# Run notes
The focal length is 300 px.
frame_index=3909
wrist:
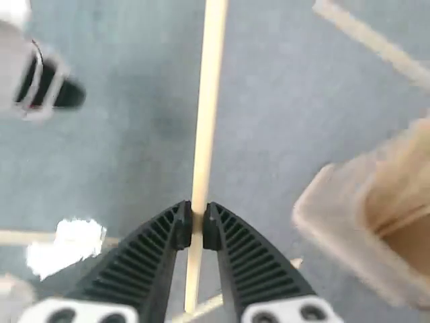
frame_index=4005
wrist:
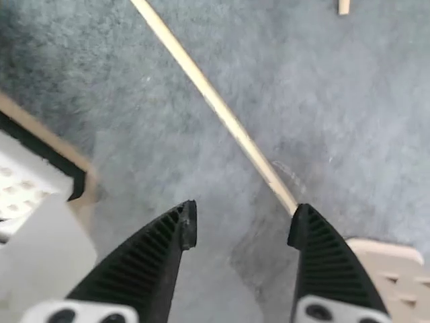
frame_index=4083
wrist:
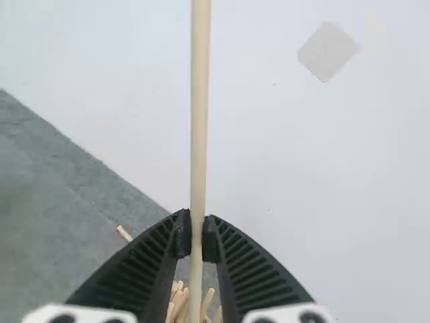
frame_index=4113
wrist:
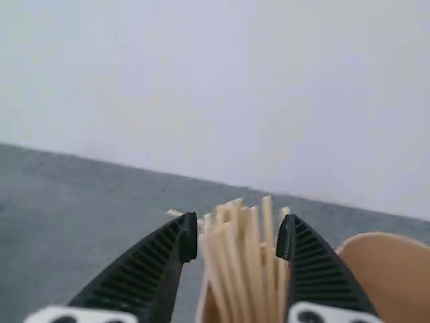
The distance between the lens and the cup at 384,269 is 20 centimeters.
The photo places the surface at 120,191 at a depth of 47 centimeters.
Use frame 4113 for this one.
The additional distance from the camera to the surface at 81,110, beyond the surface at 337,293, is 42 centimeters.
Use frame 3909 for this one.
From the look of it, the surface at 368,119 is 32 centimeters from the camera.
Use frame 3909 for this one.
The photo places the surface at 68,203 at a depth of 32 centimeters.
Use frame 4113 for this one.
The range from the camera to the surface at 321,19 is 38 centimeters.
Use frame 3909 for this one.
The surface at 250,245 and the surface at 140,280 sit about 4 centimeters from each other.
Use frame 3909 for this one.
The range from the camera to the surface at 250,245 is 10 centimeters.
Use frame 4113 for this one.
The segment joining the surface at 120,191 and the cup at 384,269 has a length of 38 centimeters.
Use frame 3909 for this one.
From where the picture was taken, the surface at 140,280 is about 9 centimeters away.
